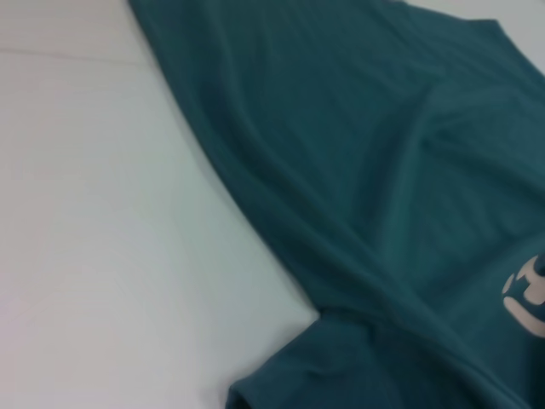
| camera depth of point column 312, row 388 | 23.7 cm. |
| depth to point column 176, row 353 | 22.6 cm. |
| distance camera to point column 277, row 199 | 31.6 cm. |
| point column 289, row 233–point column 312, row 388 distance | 9.2 cm. |
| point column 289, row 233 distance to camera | 30.0 cm. |
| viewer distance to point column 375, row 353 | 26.2 cm. |
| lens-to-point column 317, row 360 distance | 24.7 cm. |
